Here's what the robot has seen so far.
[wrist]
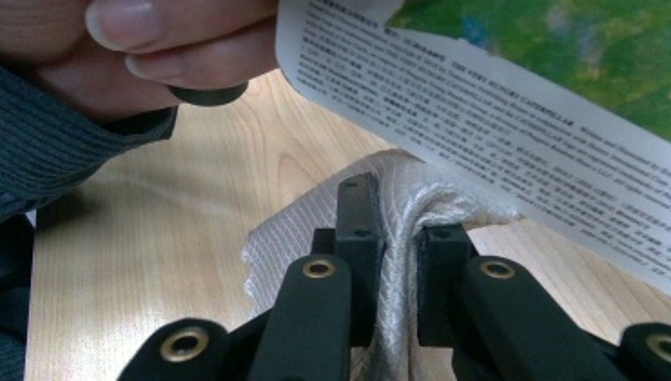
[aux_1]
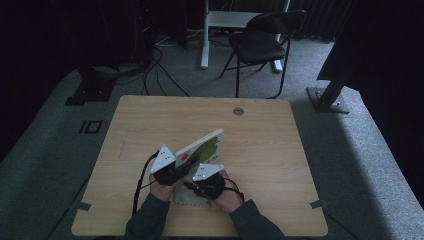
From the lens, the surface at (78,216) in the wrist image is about 7.7 inches away.
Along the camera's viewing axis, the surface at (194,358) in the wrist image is 2.7 inches out.
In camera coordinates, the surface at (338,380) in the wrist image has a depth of 2.4 inches.
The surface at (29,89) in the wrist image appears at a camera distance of 3.0 inches.
